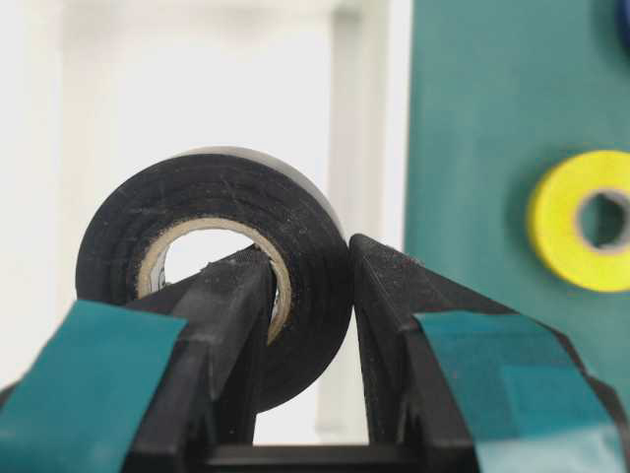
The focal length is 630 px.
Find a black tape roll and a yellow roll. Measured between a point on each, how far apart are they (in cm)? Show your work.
Black tape roll: at (239, 189), depth ≈ 14.1 cm
Yellow roll: at (589, 174), depth ≈ 33.5 cm
Offset across the image ≈ 16.8 cm
Depth offset = 33.5 - 14.1 = 19.4 cm
Distance = sqrt(offset across the image^2 + depth offset^2) = sqrt(16.8^2 + 19.4^2) = 25.7 cm
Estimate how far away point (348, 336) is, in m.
0.357
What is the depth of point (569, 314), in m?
0.354
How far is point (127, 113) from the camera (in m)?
0.366
